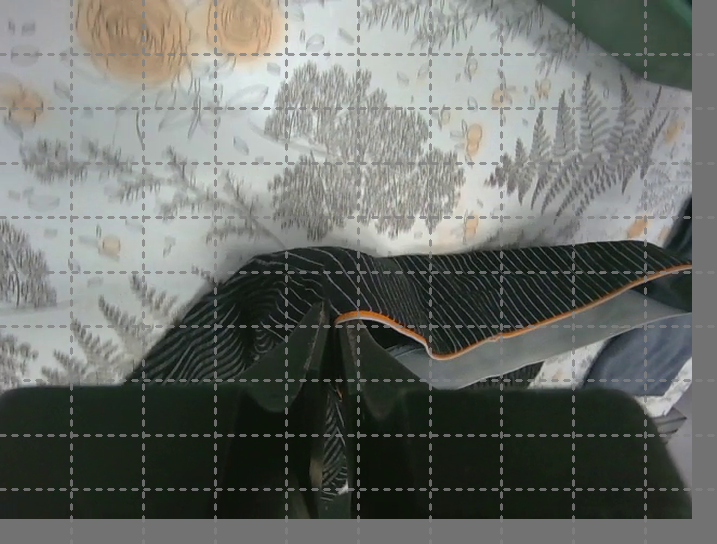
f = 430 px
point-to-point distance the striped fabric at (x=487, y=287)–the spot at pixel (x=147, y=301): 19.8 cm
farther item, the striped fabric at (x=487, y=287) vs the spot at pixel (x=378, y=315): the striped fabric at (x=487, y=287)
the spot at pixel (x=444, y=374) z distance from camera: 22.1 cm
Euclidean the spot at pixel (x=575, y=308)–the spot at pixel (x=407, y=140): 14.1 cm
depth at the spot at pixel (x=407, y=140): 23.0 cm
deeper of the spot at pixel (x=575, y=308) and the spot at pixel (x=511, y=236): the spot at pixel (x=511, y=236)
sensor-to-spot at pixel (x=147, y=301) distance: 21.9 cm
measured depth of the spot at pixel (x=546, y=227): 31.0 cm
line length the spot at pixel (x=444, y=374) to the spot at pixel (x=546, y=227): 15.6 cm
